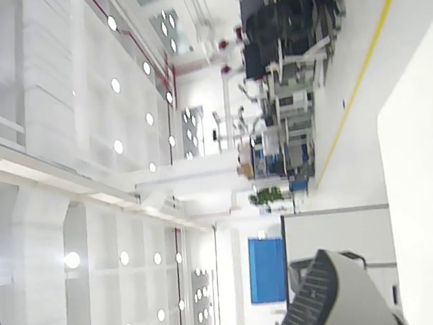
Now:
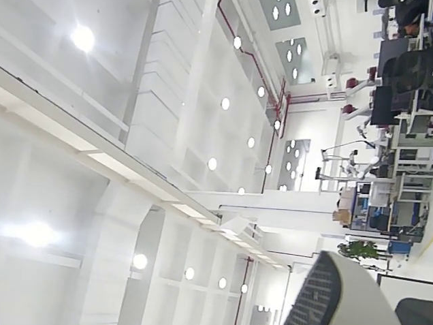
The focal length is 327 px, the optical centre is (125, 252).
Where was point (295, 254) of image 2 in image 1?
[214, 213]
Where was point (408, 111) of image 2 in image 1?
[276, 61]
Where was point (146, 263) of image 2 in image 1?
[79, 260]
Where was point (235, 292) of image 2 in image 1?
[172, 264]
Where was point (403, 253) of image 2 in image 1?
[302, 190]
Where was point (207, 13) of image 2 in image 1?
out of view
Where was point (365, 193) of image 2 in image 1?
[258, 144]
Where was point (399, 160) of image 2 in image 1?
[279, 108]
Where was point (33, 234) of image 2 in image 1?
out of view
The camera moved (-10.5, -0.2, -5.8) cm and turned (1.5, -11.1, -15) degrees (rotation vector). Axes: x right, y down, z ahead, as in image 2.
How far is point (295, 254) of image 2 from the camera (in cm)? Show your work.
Same point in image 1: (214, 213)
Lens distortion: small
Corrected for the turn = (214, 213) rotated by (-1.5, 11.1, 15) degrees = (293, 254)
Parallax in x = 293 − 295 = -2 px, too small to triangulate
Estimated depth ≈ 659.1 cm
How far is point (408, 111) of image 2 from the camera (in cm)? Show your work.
Same point in image 1: (276, 61)
Lens distortion: too large to triangulate
Estimated depth ≈ 377.2 cm
